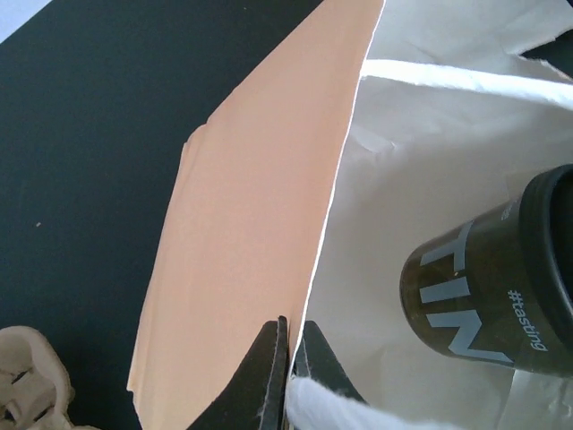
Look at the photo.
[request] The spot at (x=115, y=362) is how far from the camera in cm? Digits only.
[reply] 33.8
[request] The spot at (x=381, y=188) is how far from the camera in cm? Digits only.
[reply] 28.7
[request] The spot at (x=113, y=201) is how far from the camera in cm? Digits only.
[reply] 39.6
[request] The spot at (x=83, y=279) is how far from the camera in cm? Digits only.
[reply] 36.6
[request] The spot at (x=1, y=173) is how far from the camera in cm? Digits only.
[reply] 41.2
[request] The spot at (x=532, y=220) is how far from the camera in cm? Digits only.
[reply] 12.4
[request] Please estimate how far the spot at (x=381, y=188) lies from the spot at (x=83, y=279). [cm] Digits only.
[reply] 31.5
